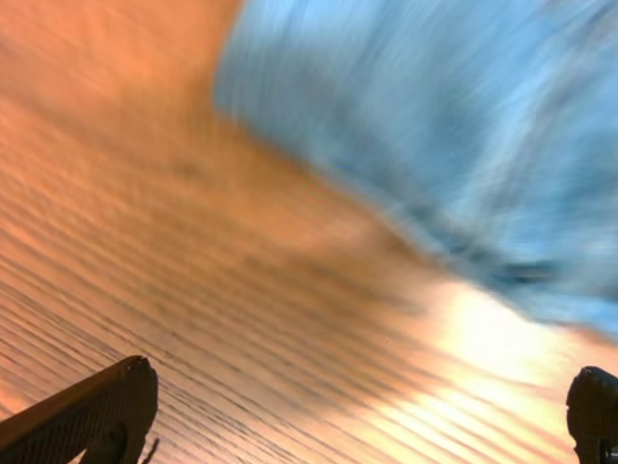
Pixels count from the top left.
| L/R of the sky-blue garment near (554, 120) w.r.t. gripper | right |
| TCP to the sky-blue garment along tool axis | 162 millimeters |
